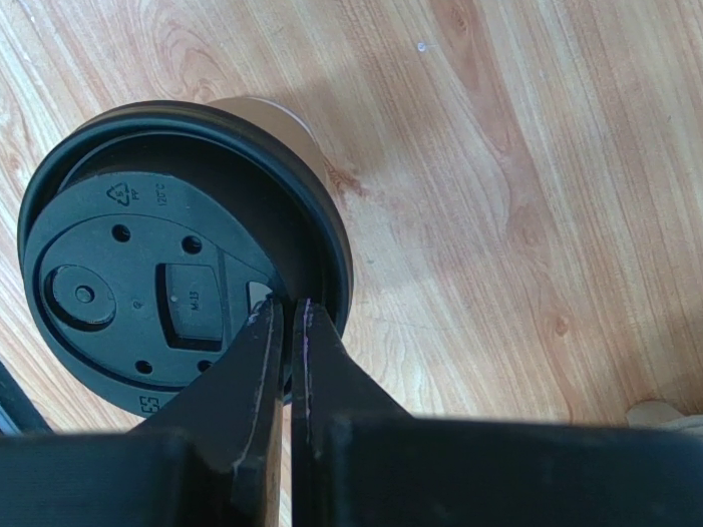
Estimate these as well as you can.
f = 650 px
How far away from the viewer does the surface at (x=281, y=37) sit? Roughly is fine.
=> 24 cm
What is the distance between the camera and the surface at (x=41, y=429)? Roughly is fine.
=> 34 cm
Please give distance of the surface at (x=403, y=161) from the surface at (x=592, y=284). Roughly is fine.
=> 9 cm
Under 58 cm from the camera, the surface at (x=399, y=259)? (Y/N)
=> Y
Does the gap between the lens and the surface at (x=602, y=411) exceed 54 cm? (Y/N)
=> N
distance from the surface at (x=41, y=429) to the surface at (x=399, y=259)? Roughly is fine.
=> 22 cm
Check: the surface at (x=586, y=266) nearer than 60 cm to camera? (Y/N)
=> Y
